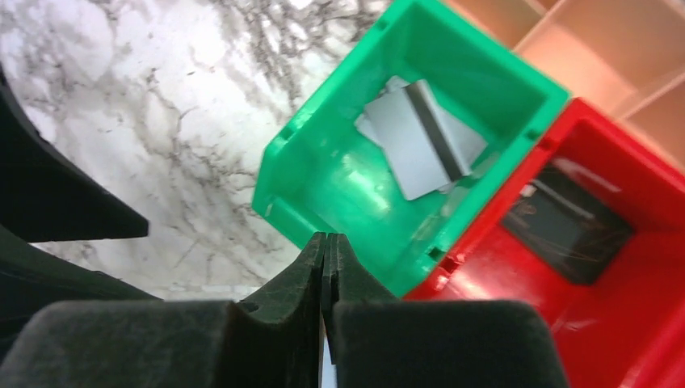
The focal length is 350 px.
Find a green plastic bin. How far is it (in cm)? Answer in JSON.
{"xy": [326, 190], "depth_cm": 28.3}
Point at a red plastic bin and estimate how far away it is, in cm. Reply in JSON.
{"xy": [615, 318], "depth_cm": 21.6}
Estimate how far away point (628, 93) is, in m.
0.249
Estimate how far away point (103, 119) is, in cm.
30.9
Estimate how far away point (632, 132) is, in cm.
26.5
